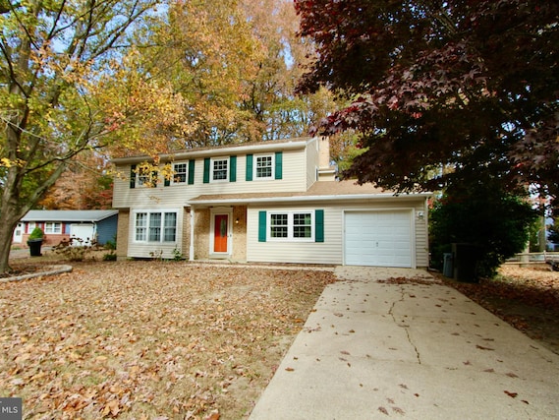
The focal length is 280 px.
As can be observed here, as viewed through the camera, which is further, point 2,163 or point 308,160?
point 308,160

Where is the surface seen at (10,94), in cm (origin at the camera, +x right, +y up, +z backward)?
(-713, 304, -721)

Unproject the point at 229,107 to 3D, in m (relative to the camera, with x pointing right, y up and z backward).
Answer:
(-2.87, 5.79, -15.96)

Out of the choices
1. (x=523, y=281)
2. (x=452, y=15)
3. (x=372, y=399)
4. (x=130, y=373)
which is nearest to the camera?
(x=372, y=399)

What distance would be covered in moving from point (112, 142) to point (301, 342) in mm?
9248

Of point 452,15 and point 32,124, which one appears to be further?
point 32,124

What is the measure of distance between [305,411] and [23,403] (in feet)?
8.01

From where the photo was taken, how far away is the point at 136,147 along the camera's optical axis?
10.9 meters

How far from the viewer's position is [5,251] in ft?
27.5

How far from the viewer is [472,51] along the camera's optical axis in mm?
3393

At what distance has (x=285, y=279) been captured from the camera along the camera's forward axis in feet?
26.4

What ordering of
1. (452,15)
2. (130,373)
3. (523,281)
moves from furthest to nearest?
(523,281)
(452,15)
(130,373)

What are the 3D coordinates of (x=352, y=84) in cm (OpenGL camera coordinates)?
(130, 226, -514)

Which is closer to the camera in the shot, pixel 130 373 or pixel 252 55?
pixel 130 373

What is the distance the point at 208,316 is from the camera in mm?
4724

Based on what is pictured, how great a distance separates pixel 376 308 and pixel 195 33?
450 inches

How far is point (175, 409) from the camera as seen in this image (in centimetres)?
231

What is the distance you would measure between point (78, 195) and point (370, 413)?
3460cm

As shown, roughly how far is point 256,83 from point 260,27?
10.7 feet

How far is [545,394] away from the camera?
99.4 inches

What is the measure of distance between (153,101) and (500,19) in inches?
316

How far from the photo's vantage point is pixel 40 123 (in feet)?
27.0

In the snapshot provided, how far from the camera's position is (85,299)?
18.7 ft
